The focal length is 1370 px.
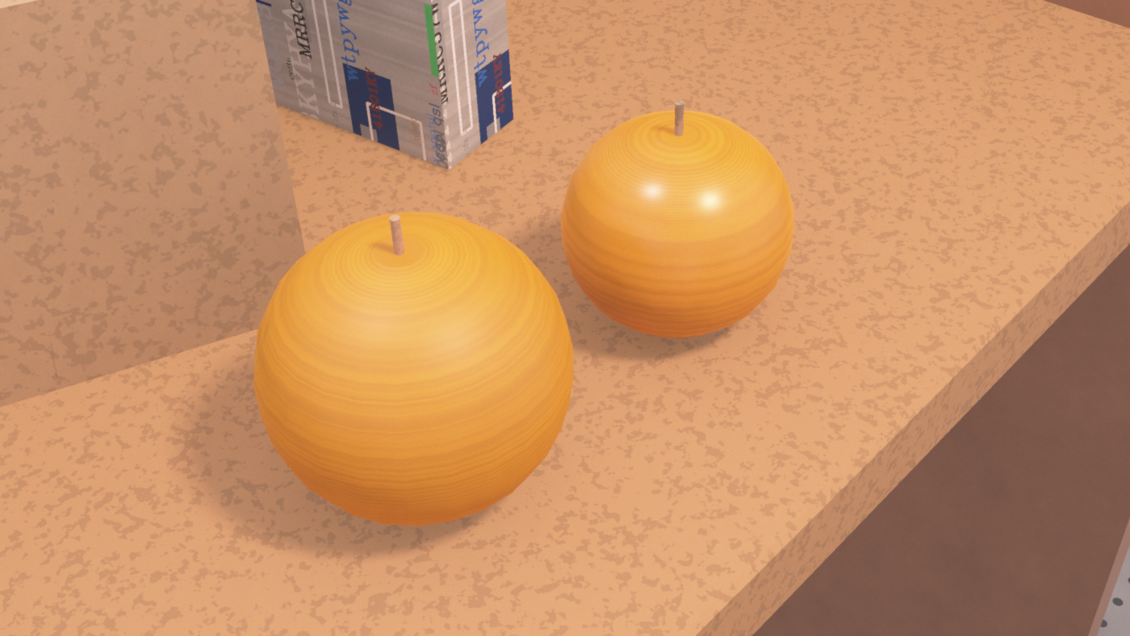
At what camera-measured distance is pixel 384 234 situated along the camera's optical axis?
1.100 ft

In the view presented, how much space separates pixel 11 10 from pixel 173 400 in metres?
0.121

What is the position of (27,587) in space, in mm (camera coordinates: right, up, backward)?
(-137, -69, -350)

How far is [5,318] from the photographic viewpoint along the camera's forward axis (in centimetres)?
38.5

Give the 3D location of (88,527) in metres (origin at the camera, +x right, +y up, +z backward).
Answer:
(-0.127, -0.056, -0.365)

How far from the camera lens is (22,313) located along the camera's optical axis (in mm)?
386

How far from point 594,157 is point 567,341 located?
7.0 cm

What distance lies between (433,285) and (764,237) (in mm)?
106

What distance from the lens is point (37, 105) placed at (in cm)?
35.2

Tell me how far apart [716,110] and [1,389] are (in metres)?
0.266

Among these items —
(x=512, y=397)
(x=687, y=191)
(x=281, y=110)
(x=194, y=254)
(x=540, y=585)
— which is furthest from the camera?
(x=281, y=110)

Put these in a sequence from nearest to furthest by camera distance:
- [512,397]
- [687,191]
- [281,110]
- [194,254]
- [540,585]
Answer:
[512,397], [540,585], [687,191], [194,254], [281,110]

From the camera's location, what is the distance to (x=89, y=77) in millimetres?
353

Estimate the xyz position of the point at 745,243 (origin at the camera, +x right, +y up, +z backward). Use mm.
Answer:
(50, 21, -376)

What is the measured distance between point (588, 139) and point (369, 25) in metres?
0.089

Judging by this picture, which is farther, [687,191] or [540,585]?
[687,191]

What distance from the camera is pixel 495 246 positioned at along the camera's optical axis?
33.9 centimetres

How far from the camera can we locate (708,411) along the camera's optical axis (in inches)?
15.36

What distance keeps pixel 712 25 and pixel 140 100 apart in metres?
0.269

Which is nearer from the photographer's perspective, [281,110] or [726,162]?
[726,162]

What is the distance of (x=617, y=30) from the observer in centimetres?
56.0

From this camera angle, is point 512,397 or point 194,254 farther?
point 194,254

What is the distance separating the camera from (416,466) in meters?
0.319
